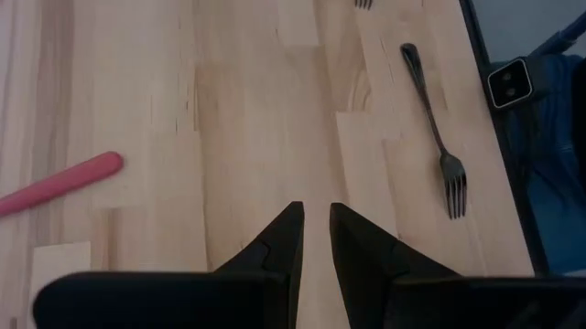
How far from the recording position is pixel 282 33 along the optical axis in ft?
1.067

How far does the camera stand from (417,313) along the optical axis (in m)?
0.049

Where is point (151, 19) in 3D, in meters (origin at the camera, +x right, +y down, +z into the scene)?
(-0.147, -0.151, 0.300)

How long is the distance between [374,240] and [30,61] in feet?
1.138

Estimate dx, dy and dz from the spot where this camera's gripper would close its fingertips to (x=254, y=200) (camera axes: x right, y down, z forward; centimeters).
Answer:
(-4.8, 1.2, 17.0)

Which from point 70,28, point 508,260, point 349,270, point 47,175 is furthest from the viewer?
point 508,260

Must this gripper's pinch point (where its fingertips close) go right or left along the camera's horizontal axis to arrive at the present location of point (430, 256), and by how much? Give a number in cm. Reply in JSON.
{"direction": "right", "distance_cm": 12.9}

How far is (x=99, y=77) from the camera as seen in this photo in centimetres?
27.8

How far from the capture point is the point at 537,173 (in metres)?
0.343

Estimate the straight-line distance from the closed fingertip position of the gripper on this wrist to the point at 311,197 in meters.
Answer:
0.182

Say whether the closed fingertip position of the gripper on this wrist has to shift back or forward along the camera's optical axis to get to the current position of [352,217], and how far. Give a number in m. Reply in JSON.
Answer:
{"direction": "back", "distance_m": 0.019}

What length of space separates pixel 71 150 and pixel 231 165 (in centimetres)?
13.9

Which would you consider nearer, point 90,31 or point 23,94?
point 23,94

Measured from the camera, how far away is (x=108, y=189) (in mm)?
258

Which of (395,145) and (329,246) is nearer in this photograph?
(329,246)

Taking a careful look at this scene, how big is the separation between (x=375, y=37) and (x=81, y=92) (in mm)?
314

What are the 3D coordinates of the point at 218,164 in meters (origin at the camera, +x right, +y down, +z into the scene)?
(-0.072, -0.003, 0.281)

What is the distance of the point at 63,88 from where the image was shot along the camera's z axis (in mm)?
270

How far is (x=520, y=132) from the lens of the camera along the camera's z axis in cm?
33.3

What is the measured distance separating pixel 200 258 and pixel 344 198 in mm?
146

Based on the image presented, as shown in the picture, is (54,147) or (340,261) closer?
(340,261)

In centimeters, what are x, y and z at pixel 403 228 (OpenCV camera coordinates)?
(11.1, 6.2, 30.2)

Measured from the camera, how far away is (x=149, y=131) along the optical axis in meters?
0.275

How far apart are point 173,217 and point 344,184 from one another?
16.5 cm

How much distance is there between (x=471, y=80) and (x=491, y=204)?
15.1 cm

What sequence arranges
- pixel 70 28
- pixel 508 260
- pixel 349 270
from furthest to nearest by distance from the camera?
pixel 508 260 > pixel 70 28 > pixel 349 270

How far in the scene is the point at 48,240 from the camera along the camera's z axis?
0.791 ft
